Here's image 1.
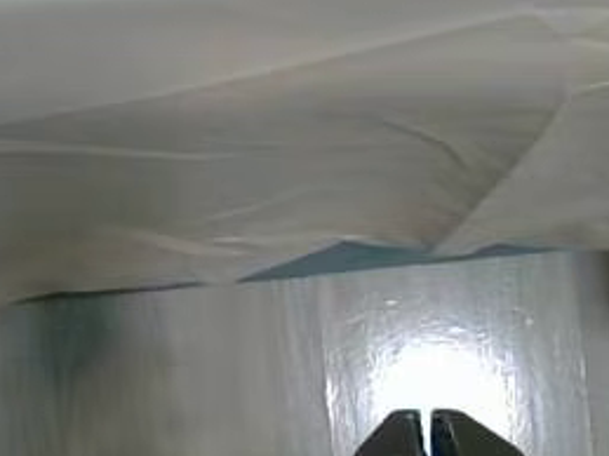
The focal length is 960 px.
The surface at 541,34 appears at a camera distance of 25.4 centimeters.
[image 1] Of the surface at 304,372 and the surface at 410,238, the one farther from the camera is the surface at 304,372.
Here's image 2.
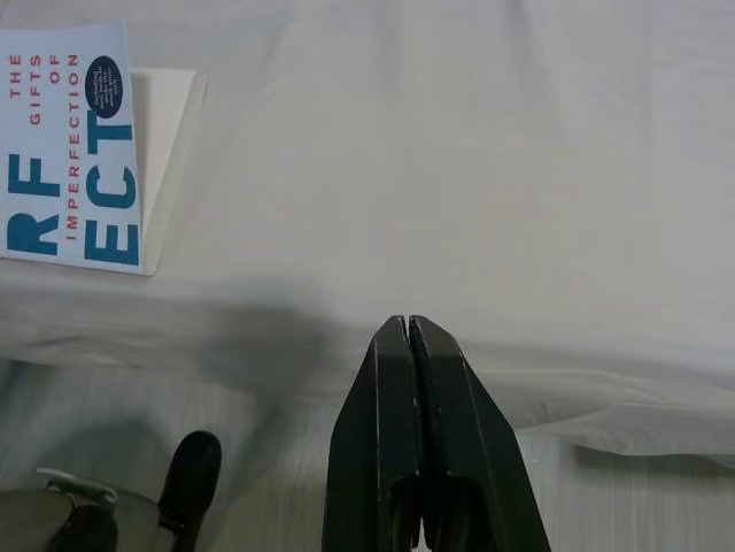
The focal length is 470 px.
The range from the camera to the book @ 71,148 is 29.5 centimeters.
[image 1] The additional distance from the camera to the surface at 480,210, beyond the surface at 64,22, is 14.3 centimeters.
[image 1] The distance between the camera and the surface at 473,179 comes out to 34.2 centimeters.
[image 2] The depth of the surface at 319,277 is 28.5 centimeters.
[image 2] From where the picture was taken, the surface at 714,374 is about 27.3 centimeters away.
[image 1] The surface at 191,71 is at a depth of 24.8 centimeters.
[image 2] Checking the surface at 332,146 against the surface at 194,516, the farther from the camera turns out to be the surface at 194,516.
